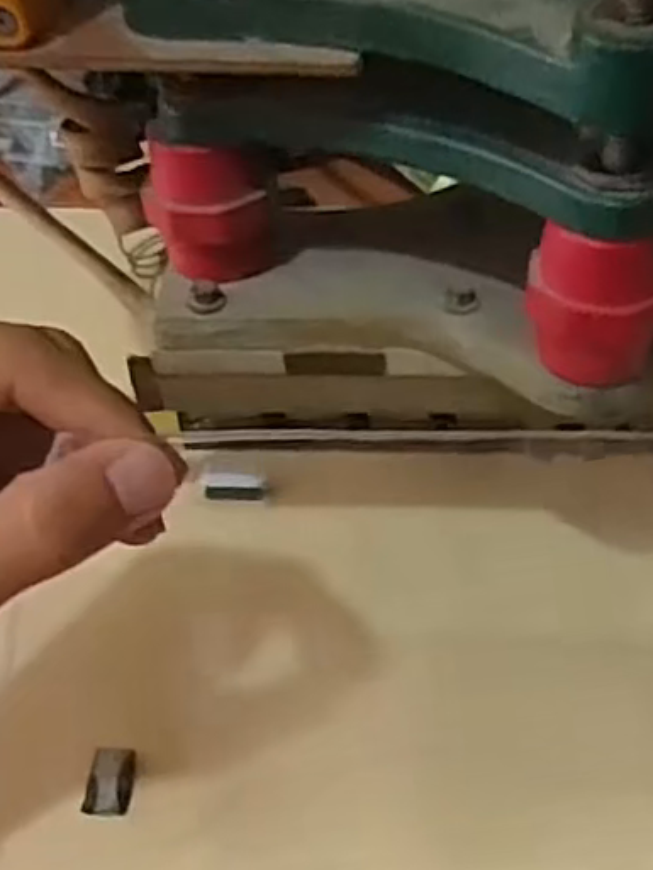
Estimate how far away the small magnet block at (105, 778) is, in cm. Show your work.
Edge pixels: (118, 748), (103, 817)
Real size ≈ 2.3 cm
Apparent size = √((118 − 103)² + (817 − 748)²) = 71 px
Focal length ≈ 1040 px
Distance = focal length × real size / apparent size = 1040 × 2.3 / 71 = 33.7 cm
